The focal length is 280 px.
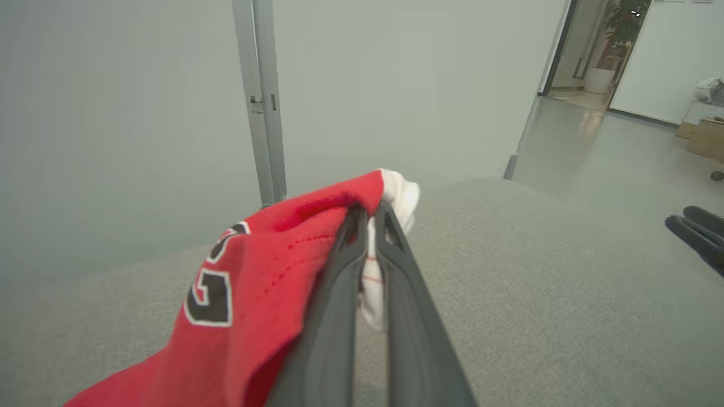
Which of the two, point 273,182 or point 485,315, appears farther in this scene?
point 273,182

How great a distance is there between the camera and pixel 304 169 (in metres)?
0.72

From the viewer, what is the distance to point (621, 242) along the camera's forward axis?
0.44m

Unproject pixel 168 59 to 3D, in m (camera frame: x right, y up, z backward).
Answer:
(-0.342, 0.240, -0.476)

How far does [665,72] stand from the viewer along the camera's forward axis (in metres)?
2.70

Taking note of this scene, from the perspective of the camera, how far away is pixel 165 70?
482mm

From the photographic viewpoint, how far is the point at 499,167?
114.1 cm

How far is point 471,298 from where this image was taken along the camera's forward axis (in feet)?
1.02

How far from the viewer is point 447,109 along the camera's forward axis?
86.0cm

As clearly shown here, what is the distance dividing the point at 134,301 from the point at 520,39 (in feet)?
3.71

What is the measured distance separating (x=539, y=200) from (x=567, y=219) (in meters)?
0.07

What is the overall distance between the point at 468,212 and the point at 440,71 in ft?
1.59

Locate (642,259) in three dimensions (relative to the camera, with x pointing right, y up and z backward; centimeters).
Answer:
(42.3, -9.8, -40.4)

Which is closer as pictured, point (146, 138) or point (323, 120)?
point (146, 138)

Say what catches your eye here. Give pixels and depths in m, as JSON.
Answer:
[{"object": "garment", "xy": [266, 271], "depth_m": 0.073}, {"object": "metal post", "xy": [262, 102], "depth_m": 0.597}]

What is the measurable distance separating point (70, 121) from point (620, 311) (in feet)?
2.78

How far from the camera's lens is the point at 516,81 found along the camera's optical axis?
3.125ft
